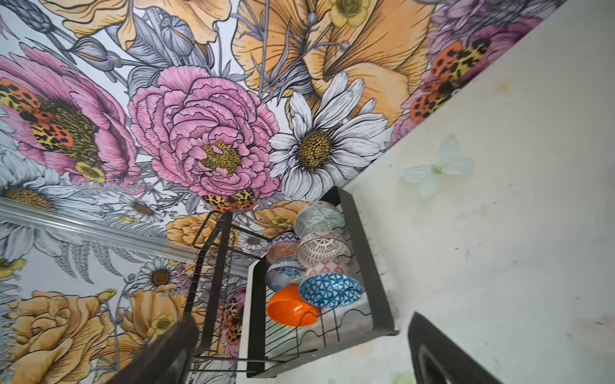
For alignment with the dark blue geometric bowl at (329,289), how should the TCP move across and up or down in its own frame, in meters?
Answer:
right by 0.050 meters, down by 0.241 meters
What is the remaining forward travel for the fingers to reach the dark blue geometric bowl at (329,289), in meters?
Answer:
about 0.239 meters
